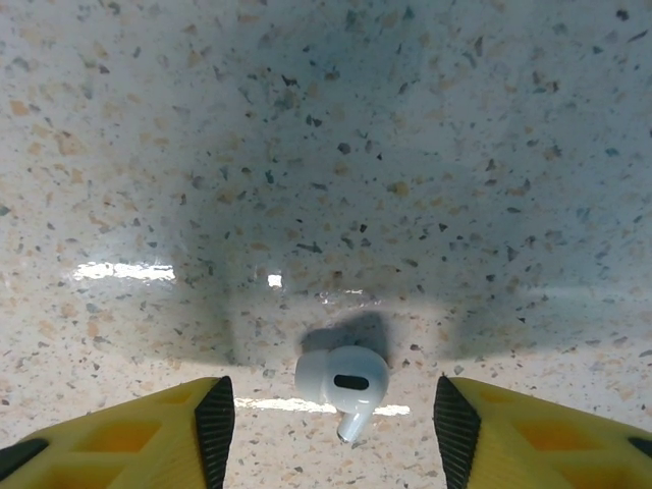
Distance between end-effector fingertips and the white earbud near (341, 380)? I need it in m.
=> 0.006 meters.
